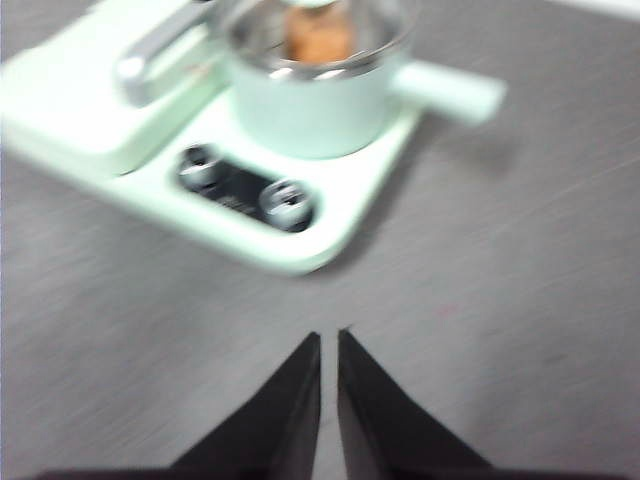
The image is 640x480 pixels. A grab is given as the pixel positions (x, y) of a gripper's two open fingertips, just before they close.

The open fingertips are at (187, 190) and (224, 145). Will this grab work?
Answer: No

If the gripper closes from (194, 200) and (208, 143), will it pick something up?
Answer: No

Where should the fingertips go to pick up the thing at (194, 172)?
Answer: [[170, 152], [235, 188]]

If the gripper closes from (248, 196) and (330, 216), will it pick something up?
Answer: Yes

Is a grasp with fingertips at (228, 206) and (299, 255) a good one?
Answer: No

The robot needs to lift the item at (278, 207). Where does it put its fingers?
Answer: [[255, 208], [324, 203]]

